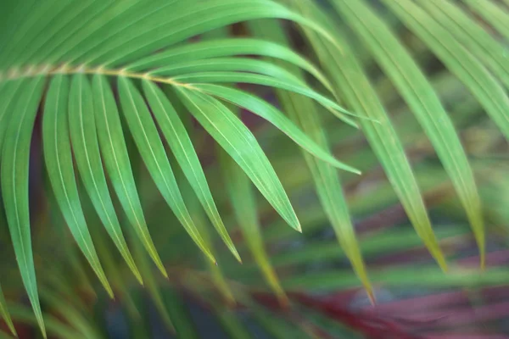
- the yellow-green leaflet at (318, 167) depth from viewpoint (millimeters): 634
